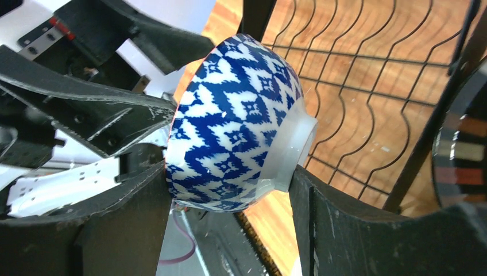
Query: How long is the patterned bowl seen at (244,127) physically? Measure in inches. Roughly is fine. Leave out the unit.
Result: 4
Query: depth of the patterned bowl seen at (244,127)
Measure in inches. Roughly is fine. Leave out the unit.
Result: 4
